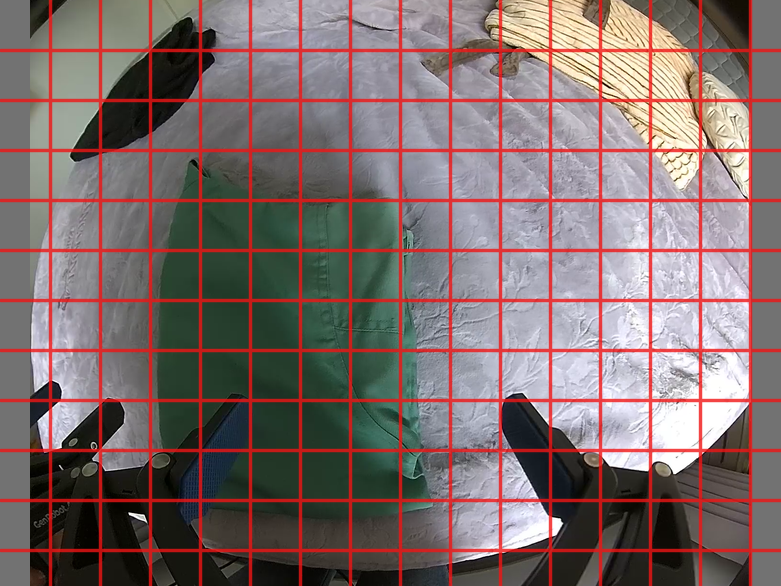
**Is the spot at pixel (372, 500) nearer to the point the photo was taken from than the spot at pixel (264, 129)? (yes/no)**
Yes

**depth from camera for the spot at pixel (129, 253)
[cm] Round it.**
About 29 cm

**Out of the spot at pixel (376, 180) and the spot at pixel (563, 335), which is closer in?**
The spot at pixel (563, 335)

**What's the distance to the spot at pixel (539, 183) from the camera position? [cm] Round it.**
About 28 cm

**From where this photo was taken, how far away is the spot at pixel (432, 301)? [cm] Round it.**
About 26 cm

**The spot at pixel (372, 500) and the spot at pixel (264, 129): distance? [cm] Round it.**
About 43 cm

